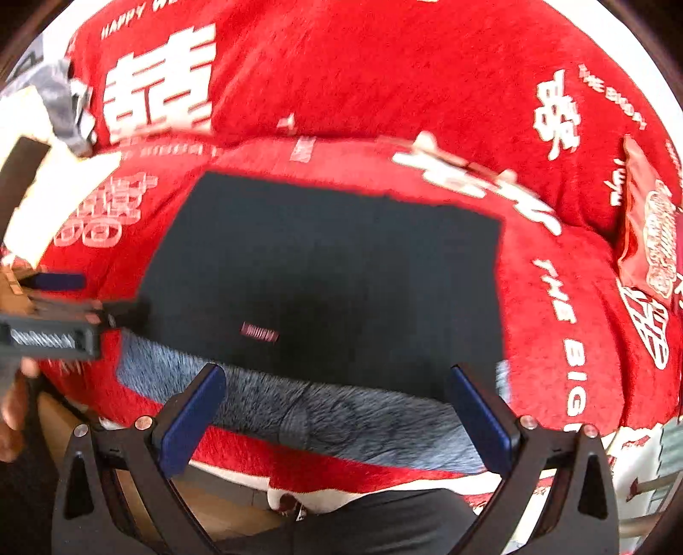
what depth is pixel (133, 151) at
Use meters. 0.399 m
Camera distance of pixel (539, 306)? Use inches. 9.5 in
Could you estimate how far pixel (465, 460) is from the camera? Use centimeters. 11.2 cm
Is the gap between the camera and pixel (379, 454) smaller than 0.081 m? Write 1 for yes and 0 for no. 0
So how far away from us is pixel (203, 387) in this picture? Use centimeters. 8.9 cm
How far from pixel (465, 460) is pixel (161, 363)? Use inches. 7.3 in
